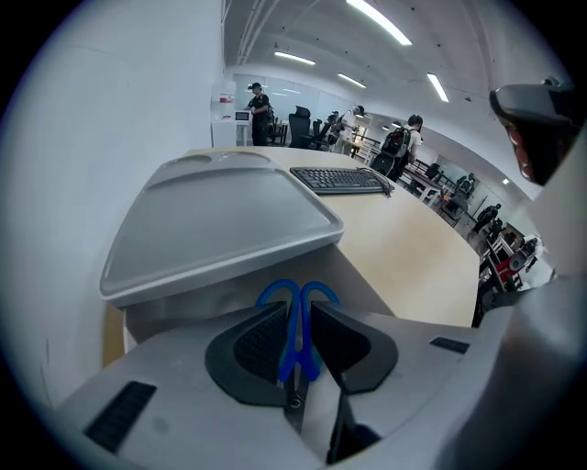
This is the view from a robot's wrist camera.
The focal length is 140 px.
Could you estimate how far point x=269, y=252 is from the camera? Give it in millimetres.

Approx. 87 millimetres

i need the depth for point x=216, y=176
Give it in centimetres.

Approx. 15.3 centimetres

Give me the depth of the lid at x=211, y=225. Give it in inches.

Approx. 3.8 inches

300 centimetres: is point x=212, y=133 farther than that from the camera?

No

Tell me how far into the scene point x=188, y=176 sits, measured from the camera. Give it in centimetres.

Approx. 14.4 centimetres

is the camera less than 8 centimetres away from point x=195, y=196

No

